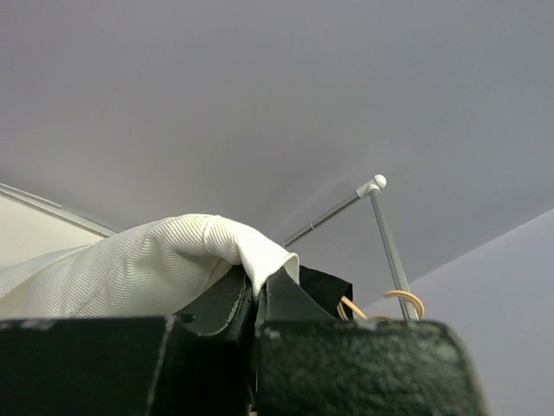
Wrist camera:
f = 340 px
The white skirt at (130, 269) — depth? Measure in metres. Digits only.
0.158
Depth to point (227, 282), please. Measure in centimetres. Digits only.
9.9
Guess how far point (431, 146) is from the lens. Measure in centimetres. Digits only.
73.3
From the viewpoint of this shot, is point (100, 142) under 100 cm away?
yes
